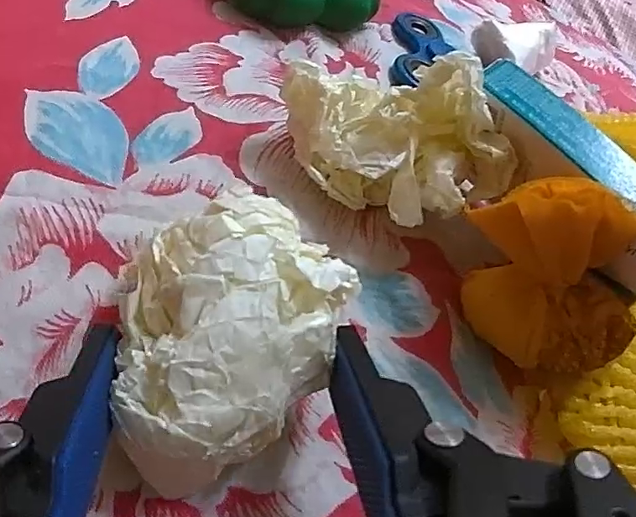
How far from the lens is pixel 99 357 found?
0.096 m

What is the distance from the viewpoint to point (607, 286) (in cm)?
14.9

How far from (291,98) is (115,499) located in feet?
0.438

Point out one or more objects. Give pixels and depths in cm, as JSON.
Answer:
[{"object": "crumpled cream paper ball", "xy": [230, 320], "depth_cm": 9.5}, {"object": "orange wrapper", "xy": [539, 271], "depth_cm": 14.8}]

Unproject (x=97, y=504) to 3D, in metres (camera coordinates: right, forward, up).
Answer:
(-0.050, 0.107, -0.061)

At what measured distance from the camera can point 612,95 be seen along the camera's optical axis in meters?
0.347

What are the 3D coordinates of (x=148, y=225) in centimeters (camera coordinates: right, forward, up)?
(-5.1, 15.0, 1.0)

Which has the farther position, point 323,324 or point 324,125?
point 324,125

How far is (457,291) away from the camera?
0.593 ft

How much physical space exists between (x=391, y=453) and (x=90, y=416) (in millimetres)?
53

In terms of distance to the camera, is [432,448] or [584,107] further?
[584,107]

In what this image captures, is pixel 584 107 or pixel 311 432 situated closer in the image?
pixel 311 432

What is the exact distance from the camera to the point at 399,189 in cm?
16.1

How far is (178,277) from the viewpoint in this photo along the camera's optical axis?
0.099 meters

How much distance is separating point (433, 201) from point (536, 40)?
7.25 inches

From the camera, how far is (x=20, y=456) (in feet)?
0.216

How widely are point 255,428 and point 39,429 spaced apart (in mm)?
42

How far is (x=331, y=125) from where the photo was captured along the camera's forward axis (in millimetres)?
162
